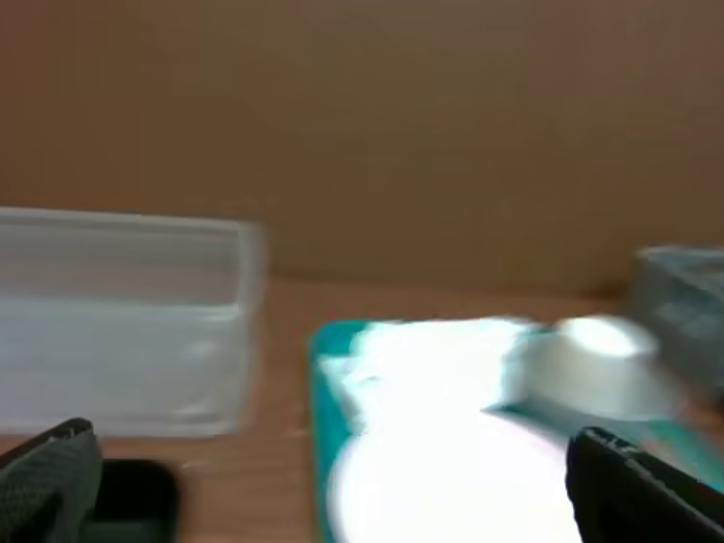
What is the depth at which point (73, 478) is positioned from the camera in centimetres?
8.3

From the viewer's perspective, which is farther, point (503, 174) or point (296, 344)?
point (503, 174)

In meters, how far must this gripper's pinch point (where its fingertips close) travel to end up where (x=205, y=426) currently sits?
0.299

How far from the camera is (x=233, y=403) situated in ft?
1.262

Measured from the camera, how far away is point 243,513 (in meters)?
0.299

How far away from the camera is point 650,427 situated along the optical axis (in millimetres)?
424

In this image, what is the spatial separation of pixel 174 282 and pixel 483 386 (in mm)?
316

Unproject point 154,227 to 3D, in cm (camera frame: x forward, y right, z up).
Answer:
(46.4, -20.1, 4.3)

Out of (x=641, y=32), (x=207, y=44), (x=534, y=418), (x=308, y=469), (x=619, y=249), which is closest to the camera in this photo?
(x=308, y=469)

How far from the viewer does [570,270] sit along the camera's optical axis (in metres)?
0.685

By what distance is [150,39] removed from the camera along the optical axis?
501mm

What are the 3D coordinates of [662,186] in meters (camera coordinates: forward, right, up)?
(0.648, 0.387, 0.110)

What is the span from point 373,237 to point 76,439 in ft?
1.812

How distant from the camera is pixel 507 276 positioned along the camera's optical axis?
0.677m

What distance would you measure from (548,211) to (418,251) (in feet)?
0.569

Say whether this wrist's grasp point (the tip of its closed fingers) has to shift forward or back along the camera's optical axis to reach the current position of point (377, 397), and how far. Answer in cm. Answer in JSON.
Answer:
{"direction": "forward", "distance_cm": 28.4}

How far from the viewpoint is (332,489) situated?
318 mm

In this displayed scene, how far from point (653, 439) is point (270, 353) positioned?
33.7 centimetres

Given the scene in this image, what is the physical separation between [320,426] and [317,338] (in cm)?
11.7

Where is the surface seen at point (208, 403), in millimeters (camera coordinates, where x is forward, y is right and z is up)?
(378, -120, -104)

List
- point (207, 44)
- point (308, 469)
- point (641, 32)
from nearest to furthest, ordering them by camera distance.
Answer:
point (308, 469) → point (207, 44) → point (641, 32)

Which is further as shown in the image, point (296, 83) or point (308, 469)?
point (296, 83)

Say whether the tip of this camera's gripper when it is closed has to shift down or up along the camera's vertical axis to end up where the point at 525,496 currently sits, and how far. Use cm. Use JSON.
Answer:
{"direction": "down", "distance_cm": 11.8}

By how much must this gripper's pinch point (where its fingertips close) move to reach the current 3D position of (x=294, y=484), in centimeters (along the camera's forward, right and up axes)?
(23.1, -3.9, -10.9)

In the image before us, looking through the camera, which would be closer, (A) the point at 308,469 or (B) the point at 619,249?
(A) the point at 308,469

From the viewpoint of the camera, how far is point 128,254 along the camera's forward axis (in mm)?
474

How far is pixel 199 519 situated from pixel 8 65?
503 mm
